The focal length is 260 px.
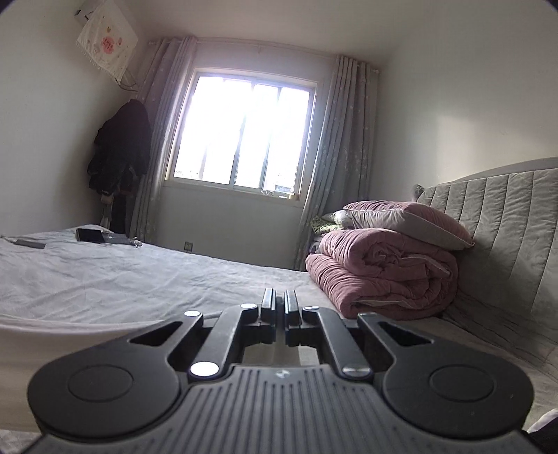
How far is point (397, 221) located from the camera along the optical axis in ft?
2.757

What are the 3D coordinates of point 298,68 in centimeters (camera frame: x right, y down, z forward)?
(18.0, -172.9, 235.0)

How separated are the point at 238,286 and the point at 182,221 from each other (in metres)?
1.626

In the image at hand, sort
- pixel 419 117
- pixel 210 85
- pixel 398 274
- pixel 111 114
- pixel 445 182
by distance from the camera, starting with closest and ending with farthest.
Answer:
pixel 398 274
pixel 445 182
pixel 419 117
pixel 111 114
pixel 210 85

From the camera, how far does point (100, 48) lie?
1288 millimetres

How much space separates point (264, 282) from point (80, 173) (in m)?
1.969

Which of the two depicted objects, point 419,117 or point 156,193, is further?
point 156,193

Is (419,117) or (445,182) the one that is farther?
(419,117)

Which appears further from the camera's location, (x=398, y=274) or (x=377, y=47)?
(x=377, y=47)

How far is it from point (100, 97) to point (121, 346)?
2.643 metres

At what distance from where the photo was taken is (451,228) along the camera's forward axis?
809mm

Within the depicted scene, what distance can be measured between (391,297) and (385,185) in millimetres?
1474

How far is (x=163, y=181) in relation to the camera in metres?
2.323

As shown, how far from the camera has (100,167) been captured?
1815 millimetres

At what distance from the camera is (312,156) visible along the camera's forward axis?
2.396 meters

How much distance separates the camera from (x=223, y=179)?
8.261ft

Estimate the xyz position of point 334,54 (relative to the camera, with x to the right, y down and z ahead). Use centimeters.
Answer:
(57.8, -191.5, 228.3)

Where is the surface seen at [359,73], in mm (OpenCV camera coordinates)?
(828, -1679, 2287)

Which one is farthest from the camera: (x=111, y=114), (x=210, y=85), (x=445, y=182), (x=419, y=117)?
(x=210, y=85)

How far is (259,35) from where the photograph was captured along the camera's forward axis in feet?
7.003

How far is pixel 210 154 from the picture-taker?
249.5 cm

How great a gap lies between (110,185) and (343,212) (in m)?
1.960

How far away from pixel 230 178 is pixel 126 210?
1093 mm
